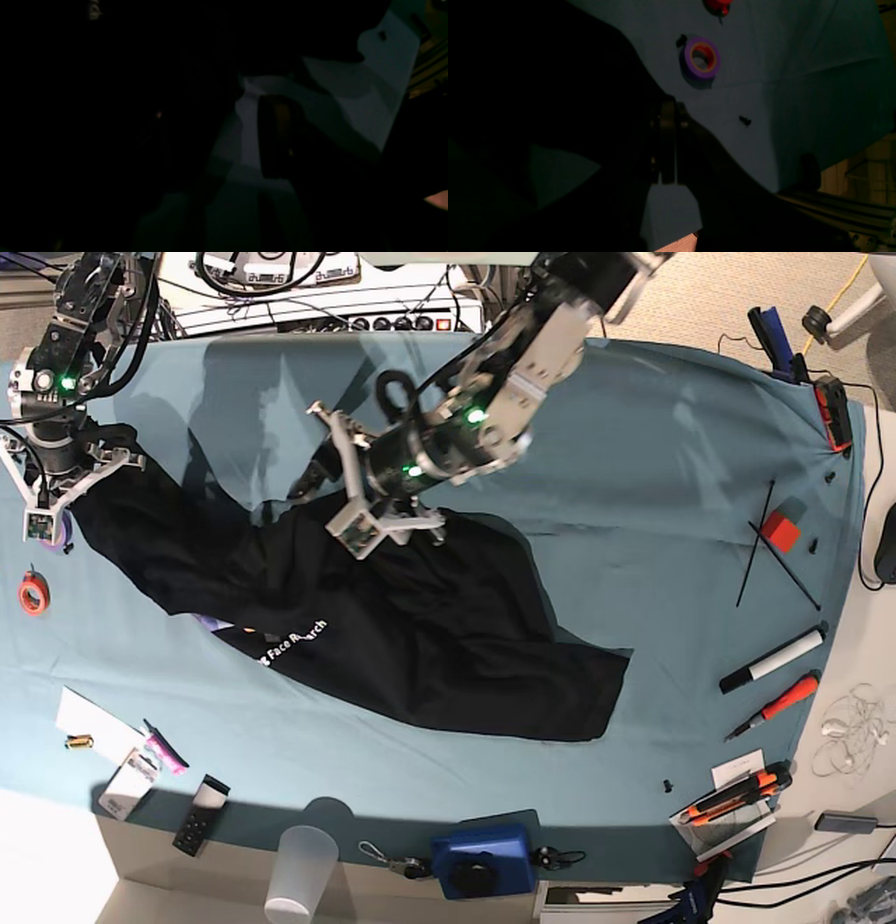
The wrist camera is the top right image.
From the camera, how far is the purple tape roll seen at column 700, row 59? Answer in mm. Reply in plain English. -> The purple tape roll seen at column 700, row 59 lies at roughly 243 mm from the camera.
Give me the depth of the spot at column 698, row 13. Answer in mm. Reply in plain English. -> In camera coordinates, the spot at column 698, row 13 has a depth of 246 mm.
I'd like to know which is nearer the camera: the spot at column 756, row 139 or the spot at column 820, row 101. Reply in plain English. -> Looking at the spot at column 756, row 139 and the spot at column 820, row 101, the camera sits closer to the spot at column 756, row 139.
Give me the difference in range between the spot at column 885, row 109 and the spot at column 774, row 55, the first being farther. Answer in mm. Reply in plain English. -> Seen from the camera, the spot at column 885, row 109 lies further off than the spot at column 774, row 55 by about 208 mm.
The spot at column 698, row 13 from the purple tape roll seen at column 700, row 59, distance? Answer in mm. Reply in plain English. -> The direct distance between the spot at column 698, row 13 and the purple tape roll seen at column 700, row 59 works out to 61 mm.
